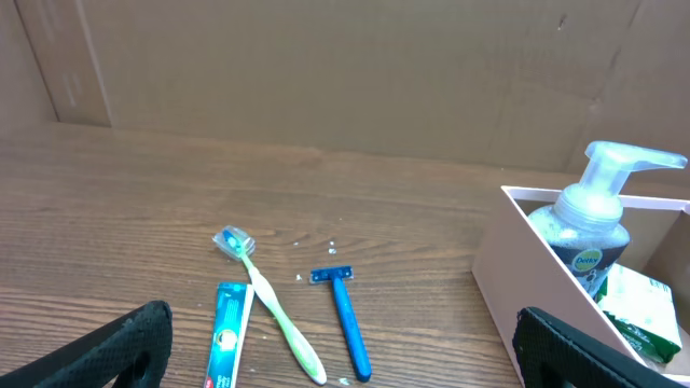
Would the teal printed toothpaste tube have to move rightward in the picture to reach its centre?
yes

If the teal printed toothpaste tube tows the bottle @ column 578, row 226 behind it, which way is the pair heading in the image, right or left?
left

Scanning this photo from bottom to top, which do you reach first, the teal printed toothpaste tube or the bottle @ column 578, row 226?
the teal printed toothpaste tube

